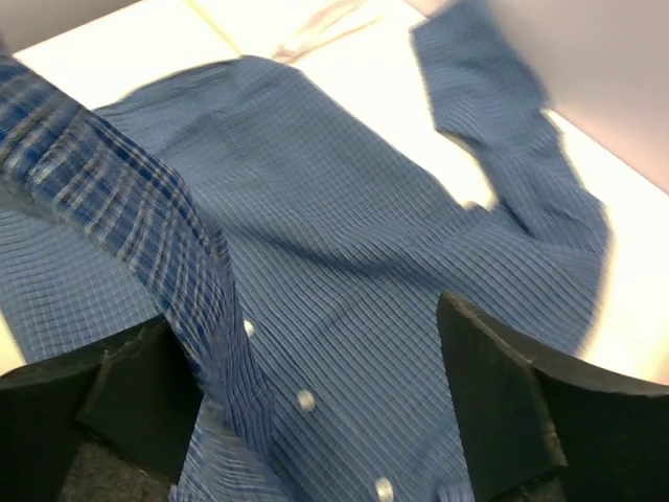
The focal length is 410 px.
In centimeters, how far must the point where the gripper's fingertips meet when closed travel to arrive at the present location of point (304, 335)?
23.6

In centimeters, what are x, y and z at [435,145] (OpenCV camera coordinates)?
(11.0, -12.3, 49.3)

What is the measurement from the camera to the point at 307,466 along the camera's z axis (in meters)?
0.325

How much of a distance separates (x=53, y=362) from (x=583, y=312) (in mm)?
410

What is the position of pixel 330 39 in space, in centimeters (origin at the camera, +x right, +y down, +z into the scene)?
(-1.8, -28.6, 55.9)

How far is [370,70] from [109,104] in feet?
1.088

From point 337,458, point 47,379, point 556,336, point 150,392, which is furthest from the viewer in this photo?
point 556,336

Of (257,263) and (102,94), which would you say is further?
(102,94)

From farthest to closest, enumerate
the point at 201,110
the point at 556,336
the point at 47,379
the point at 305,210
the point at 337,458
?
the point at 201,110 → the point at 305,210 → the point at 556,336 → the point at 337,458 → the point at 47,379

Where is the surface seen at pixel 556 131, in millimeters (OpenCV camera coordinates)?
(260, -143, 497)

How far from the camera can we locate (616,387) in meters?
0.062

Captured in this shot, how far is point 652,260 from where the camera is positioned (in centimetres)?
43.7

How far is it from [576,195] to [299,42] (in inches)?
15.16

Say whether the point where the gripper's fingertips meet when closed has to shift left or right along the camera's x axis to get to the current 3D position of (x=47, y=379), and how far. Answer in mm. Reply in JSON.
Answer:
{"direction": "left", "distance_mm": 45}

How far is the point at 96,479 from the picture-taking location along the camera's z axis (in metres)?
0.074

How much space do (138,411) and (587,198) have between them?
45.5 cm

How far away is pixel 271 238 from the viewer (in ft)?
1.344

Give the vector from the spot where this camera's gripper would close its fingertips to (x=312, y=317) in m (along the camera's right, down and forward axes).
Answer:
(-0.024, 0.046, 0.235)

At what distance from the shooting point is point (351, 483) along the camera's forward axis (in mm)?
321

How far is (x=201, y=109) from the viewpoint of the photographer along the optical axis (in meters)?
0.486

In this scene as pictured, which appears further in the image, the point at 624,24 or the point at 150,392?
the point at 624,24

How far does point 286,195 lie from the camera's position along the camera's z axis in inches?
17.40

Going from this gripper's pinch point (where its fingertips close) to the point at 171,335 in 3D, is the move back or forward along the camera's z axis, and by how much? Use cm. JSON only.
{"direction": "back", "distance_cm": 4.5}

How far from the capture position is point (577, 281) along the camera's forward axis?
0.380 metres

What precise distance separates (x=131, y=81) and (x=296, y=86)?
21.6 centimetres

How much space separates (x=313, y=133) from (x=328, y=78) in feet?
0.351

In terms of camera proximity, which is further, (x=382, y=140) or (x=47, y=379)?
(x=382, y=140)
